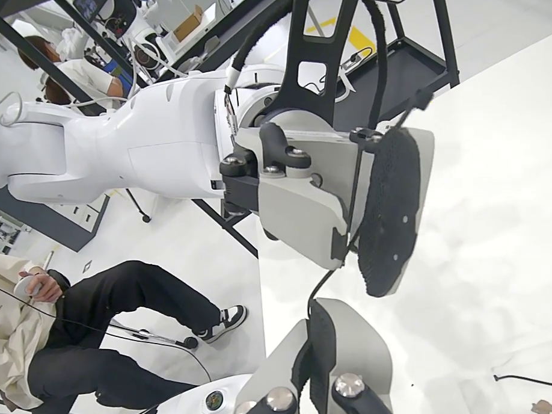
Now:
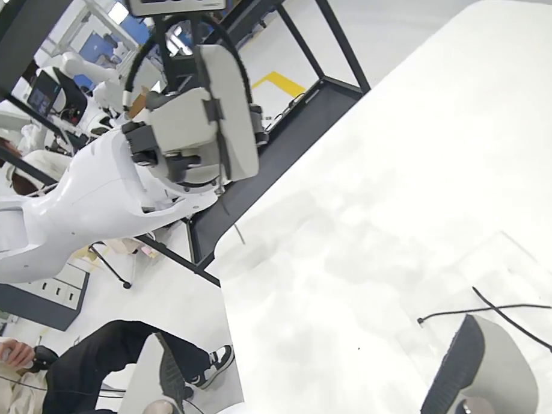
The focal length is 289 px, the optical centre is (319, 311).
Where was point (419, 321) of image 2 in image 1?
[494, 378]
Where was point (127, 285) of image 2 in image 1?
[146, 219]
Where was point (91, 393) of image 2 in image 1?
[99, 329]
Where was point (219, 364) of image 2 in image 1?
[228, 323]
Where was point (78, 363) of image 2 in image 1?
[90, 297]
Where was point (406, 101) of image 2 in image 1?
[516, 104]
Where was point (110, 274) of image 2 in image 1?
[130, 203]
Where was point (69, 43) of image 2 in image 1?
out of view
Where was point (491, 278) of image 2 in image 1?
out of view
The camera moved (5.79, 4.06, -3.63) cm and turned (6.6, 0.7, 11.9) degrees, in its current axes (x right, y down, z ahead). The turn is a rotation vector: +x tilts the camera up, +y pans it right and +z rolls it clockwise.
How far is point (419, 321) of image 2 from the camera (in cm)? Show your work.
In image 1: (494, 378)
Lens distortion: small
With the camera's turn undone = (494, 378) rotated by (-6.6, -0.7, -11.9) degrees = (507, 375)
Disparity in x = 507 - 419 = 88 px
Pixels from centre = 507 - 319 = 188 px
Depth = (focal length * move right - pixels from centre * move ahead) / disparity = (289 * 5.79 - 188 * (-3.63)) / 88 = (1673.31 - (-682.44)) / 88 = 2355.75 / 88 = 26.8 cm
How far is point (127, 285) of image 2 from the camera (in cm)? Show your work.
In image 1: (146, 219)
Lens distortion: small
With the camera's turn undone = (146, 219) rotated by (-6.6, -0.7, -11.9) degrees = (133, 291)
Disparity in x = 133 - 127 = 6 px, too small to triangulate
Estimated depth ~ 230.9 cm
